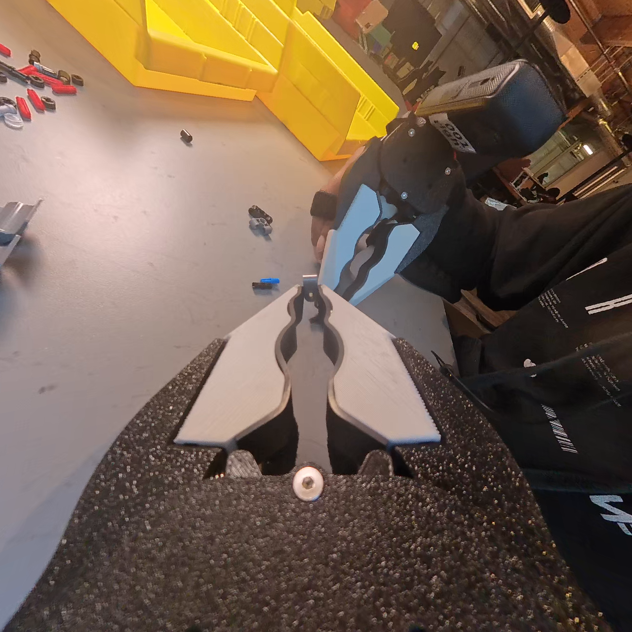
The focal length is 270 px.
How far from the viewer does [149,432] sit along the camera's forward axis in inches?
2.57

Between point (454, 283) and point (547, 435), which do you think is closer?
point (547, 435)

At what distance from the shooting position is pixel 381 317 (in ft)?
0.942

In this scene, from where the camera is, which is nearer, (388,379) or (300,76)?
(388,379)

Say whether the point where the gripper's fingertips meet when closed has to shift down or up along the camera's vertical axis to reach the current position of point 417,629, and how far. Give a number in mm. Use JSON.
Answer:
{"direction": "down", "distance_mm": 58}

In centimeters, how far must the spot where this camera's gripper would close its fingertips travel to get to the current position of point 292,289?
2.9

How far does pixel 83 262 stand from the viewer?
149 millimetres

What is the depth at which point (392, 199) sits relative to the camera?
22.1 cm

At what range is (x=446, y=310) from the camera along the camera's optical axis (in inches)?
15.83

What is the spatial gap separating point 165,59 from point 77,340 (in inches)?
10.60

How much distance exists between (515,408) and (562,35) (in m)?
6.985

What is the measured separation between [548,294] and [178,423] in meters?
0.367

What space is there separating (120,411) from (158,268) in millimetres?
91

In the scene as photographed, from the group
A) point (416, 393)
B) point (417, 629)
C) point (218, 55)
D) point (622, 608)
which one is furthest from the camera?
point (218, 55)

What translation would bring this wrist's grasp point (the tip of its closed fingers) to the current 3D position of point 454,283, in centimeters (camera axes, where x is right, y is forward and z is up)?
(22.0, 26.8, 3.7)

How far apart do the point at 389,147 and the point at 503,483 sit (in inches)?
8.46

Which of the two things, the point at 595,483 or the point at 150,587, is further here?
the point at 595,483

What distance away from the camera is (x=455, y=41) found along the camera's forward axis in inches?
165.33

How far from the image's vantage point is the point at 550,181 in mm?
4763

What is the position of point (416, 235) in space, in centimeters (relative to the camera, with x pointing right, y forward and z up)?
(8.6, 22.7, 6.9)

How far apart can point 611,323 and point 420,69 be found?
16.680 feet

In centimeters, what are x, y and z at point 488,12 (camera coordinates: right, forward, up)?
(257.9, 396.8, 454.4)

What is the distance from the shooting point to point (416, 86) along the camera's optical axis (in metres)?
3.150

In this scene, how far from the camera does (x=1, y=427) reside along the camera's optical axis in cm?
10.2

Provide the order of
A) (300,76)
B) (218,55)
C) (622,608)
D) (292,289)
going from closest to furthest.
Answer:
(292,289)
(622,608)
(218,55)
(300,76)

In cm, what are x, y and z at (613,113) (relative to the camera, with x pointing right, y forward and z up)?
(497.1, 442.7, 338.3)

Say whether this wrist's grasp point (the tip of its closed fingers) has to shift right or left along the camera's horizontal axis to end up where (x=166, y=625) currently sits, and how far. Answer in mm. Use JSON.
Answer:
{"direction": "left", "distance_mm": 21}
